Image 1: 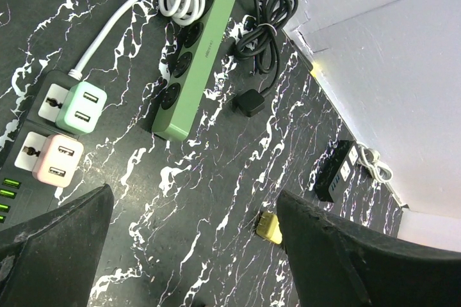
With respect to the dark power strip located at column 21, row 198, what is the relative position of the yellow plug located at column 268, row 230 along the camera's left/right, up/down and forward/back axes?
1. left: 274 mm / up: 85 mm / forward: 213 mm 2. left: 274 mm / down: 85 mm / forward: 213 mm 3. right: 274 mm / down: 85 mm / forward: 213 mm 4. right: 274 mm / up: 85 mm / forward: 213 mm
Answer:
3.
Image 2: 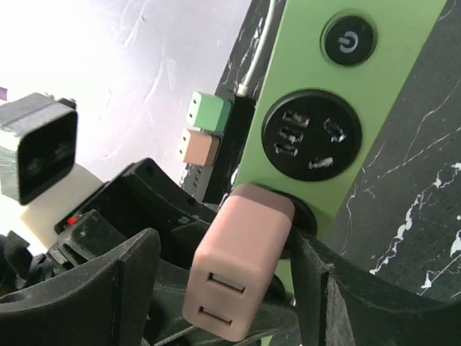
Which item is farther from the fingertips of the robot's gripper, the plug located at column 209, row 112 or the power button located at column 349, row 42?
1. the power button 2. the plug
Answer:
2.
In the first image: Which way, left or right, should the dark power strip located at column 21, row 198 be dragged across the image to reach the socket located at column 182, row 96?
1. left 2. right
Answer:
2.
